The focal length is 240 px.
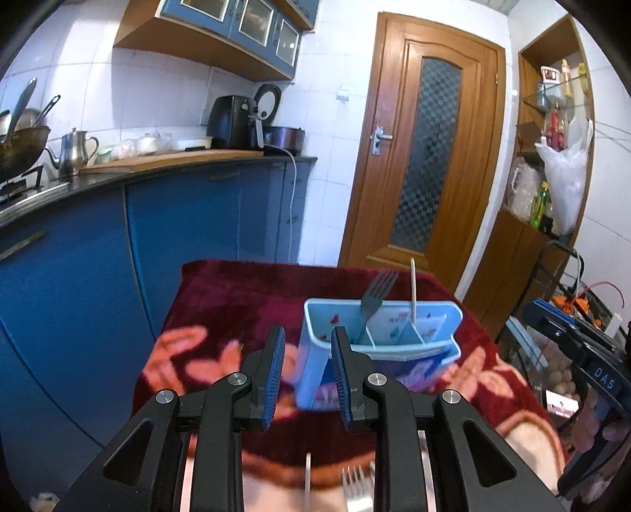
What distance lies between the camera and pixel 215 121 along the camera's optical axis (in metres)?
0.93

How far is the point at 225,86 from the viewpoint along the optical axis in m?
1.07

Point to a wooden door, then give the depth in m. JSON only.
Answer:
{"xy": [426, 158], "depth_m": 1.211}

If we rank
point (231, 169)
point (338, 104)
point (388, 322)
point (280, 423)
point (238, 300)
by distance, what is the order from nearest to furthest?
point (280, 423), point (388, 322), point (238, 300), point (231, 169), point (338, 104)

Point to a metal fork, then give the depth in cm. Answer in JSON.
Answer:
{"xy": [373, 301], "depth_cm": 24.0}

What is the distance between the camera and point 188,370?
0.845ft

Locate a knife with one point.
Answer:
[308,486]

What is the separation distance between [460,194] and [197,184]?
1.39m

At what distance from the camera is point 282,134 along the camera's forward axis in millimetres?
1195

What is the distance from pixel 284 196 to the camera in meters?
1.23

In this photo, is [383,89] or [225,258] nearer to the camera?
[225,258]

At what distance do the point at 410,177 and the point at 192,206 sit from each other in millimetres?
1206

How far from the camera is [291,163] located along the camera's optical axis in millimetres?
1172

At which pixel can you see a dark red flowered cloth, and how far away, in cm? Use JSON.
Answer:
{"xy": [237, 299], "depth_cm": 39.1}

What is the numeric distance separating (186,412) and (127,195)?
21.10 inches

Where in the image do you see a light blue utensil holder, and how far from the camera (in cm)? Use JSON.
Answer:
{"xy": [379, 335], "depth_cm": 26.8}

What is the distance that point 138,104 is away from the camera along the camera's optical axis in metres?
0.65

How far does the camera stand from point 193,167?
565mm

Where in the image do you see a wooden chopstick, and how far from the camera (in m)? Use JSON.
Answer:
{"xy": [413, 292], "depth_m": 0.247}

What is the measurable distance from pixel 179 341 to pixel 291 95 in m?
1.59

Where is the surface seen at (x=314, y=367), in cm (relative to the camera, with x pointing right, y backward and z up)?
(0.3, -20.1, -8.6)

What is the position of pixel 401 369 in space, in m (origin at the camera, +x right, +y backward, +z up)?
(0.082, -0.194, -0.089)

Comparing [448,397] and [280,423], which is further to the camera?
[280,423]
